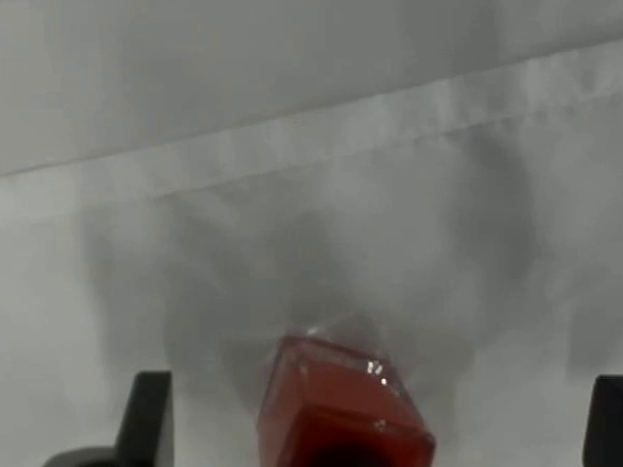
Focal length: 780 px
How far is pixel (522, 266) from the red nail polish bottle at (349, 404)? About 6.1 cm.
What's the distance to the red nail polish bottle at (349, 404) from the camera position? About 14.7 cm.
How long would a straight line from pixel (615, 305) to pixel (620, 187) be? About 2.8 cm.
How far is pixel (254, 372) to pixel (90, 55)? About 8.0 cm.
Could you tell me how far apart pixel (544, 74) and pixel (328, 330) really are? About 7.3 cm.
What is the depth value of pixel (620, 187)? About 18.3 cm.
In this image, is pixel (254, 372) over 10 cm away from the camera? Yes.
